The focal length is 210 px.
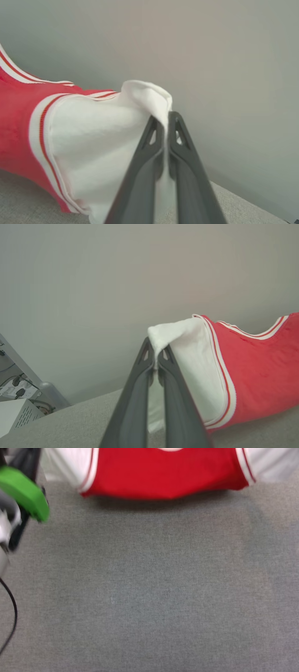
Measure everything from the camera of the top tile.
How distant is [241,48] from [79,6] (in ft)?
1.109

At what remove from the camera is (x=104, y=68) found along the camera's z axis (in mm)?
510

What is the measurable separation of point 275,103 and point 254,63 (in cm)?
9.1

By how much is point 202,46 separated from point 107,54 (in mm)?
220

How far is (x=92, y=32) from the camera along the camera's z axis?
46.0 cm

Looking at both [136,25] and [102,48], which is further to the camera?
[102,48]

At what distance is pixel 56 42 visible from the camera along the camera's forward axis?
0.527 metres

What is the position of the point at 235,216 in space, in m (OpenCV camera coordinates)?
(0.122, 0.150, 0.306)

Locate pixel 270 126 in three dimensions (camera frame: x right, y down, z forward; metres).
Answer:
(0.243, 0.029, 0.416)

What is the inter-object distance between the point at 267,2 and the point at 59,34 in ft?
1.464

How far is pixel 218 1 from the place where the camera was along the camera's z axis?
0.321m

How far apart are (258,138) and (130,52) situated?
0.331m

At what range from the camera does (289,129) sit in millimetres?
403

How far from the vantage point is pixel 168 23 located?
378 mm

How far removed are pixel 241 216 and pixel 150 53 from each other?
32.5 centimetres

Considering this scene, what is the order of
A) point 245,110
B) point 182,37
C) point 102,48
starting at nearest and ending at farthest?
point 182,37
point 245,110
point 102,48

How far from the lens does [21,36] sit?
56.8 cm

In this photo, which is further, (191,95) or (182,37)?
(191,95)

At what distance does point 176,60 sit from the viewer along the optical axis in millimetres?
416

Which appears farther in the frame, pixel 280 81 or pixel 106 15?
pixel 106 15

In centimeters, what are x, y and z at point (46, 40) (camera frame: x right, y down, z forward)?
(-26.4, -18.4, 53.7)

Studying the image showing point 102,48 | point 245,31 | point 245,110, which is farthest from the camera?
point 102,48

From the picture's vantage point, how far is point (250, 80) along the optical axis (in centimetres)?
37.9
